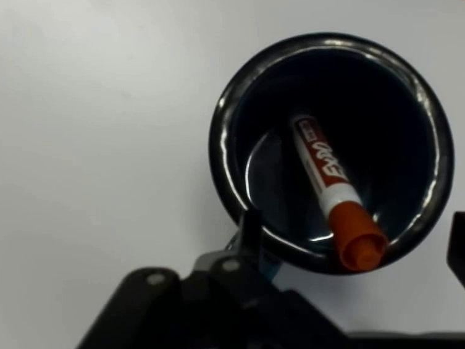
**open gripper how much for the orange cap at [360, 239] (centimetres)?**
1.8 cm

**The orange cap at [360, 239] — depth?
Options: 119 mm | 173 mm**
173 mm

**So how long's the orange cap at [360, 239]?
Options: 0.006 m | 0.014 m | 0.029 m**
0.029 m

